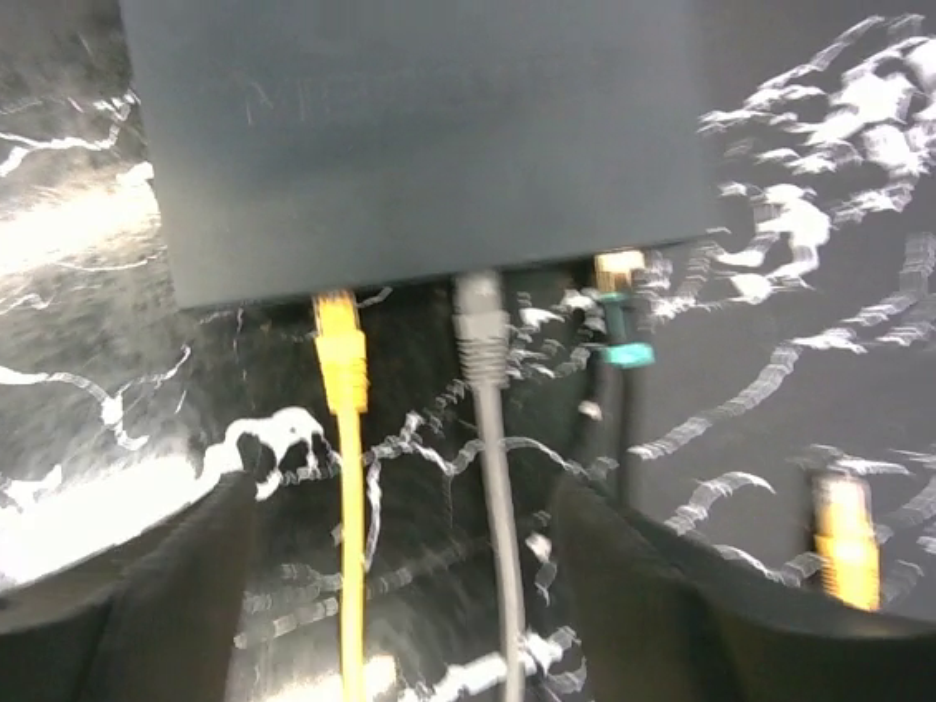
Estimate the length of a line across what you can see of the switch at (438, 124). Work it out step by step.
Real size ≈ 15.5 cm
Edges: (150, 154), (700, 98)
Size in the image = √((700 - 150)² + (154 - 98)²) = 553 px
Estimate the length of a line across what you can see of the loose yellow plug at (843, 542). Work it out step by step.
Real size ≈ 2.3 cm
Edges: (815, 548), (876, 537)
Size in the image = √((876 - 815)² + (548 - 537)²) = 62 px
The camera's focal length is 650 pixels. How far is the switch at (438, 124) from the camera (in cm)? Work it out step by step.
Distance from the camera = focal length · real size / size in the image = 650 · 15.5 / 553 = 18.2 cm
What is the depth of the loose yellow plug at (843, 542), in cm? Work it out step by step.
Distance from the camera = focal length · real size / size in the image = 650 · 2.3 / 62 = 24.1 cm
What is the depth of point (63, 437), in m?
0.186
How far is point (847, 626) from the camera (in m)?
0.064
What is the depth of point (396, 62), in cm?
17.1
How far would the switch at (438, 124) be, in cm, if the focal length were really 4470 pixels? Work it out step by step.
Distance from the camera = focal length · real size / size in the image = 4470 · 15.5 / 553 = 125.3 cm
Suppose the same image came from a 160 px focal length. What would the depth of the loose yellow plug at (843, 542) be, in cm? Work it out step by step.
Distance from the camera = focal length · real size / size in the image = 160 · 2.3 / 62 = 5.9 cm
